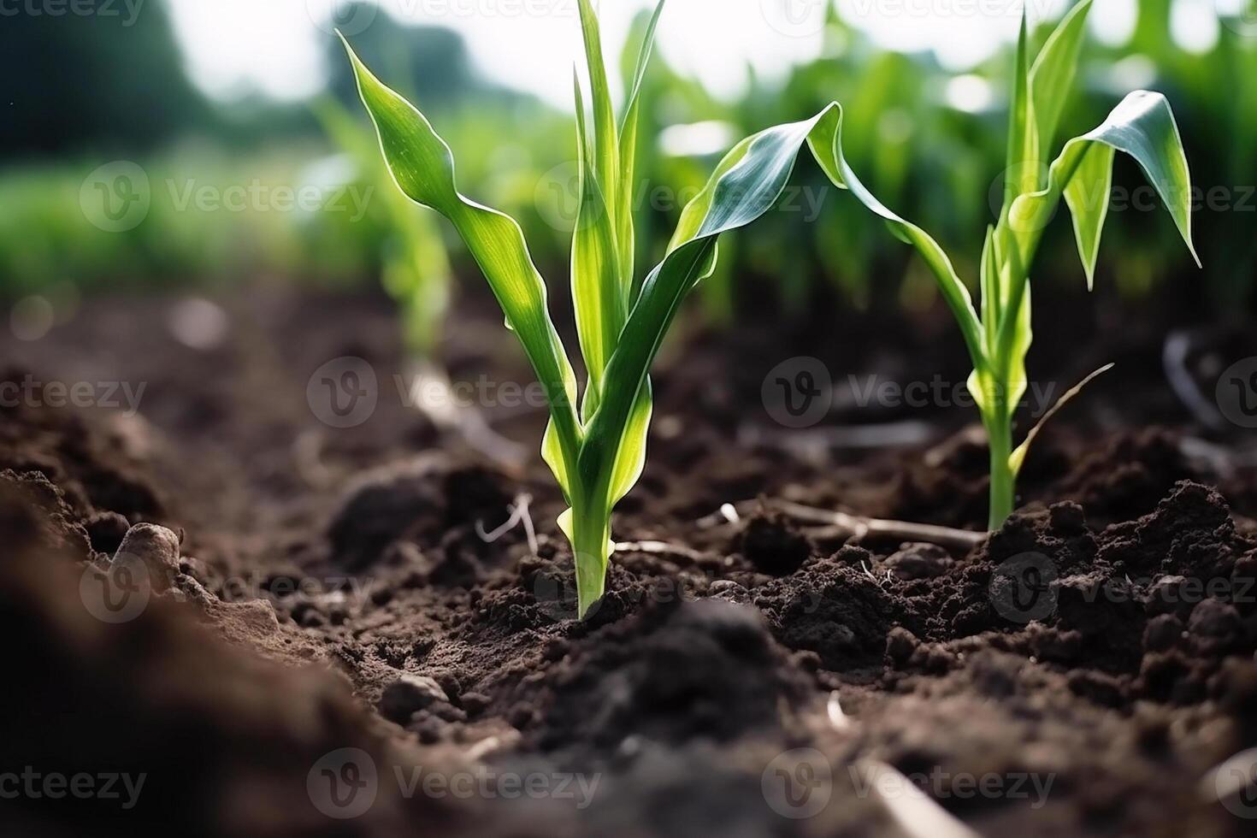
The physical width of the pale green stem @ 590,558 comes out to 10 millimetres.
Measured end to end, the plant stem @ 1000,466 is approximately 42 millimetres.
The camera is separated from the plant stem @ 1000,466 by 422 millimetres.
The longest side of the thin white root @ 860,525 is approximately 100 millimetres.
Taking its longest dimension, the pale green stem @ 590,558 measures about 31 millimetres.
Out of the pale green stem @ 590,558 and the corn seedling @ 404,238, the one further from the camera is the corn seedling.
Of the green corn leaf @ 486,246 and the thin white root @ 860,525, the one in front from the camera's view is the green corn leaf.
